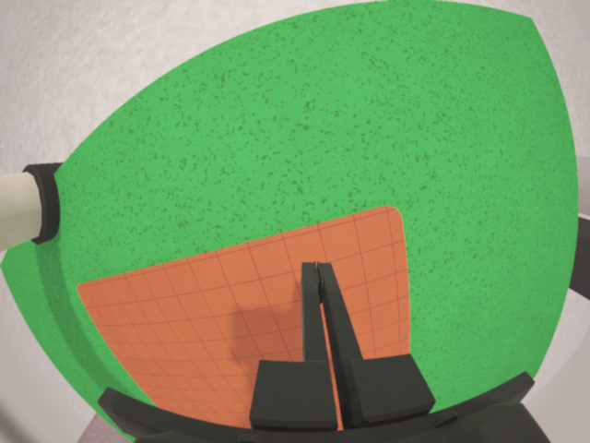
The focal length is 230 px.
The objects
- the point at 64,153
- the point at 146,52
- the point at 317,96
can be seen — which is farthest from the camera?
the point at 64,153

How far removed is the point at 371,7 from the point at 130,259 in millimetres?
289

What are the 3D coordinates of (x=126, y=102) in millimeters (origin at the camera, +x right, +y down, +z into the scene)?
(-136, -96, 133)

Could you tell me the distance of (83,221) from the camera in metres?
0.154

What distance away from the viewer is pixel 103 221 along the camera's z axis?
0.505 feet

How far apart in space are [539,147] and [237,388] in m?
0.418

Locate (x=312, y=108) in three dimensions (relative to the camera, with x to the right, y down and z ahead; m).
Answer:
(0.012, -0.074, 0.138)

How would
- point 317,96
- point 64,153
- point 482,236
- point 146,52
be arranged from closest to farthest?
point 317,96 < point 482,236 < point 146,52 < point 64,153

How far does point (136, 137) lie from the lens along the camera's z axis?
14.0 cm

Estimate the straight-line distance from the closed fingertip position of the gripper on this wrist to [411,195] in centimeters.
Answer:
9.2

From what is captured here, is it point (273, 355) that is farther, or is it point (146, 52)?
point (146, 52)

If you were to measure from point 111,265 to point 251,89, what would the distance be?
0.194 m

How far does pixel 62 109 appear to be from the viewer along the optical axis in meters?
0.694

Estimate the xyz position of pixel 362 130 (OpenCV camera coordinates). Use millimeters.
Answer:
(45, -61, 142)

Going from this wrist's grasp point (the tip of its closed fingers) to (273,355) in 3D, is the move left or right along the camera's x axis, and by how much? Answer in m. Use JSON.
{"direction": "left", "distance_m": 0.030}

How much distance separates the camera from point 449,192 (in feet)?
0.493

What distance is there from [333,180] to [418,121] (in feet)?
0.261

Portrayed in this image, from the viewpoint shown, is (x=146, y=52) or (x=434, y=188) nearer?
(x=434, y=188)

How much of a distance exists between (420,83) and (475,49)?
0.090m

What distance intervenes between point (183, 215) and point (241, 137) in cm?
6.9

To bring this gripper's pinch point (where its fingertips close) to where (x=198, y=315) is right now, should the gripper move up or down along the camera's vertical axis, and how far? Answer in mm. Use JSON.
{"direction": "down", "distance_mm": 52}

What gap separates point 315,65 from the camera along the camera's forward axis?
13.1cm

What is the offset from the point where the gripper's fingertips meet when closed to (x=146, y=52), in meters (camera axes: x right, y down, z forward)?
(-0.671, -0.776, 0.552)

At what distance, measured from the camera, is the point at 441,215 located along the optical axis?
0.506 ft

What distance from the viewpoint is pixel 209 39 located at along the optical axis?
675mm

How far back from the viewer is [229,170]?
14.7 cm

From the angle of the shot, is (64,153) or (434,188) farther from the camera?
(64,153)
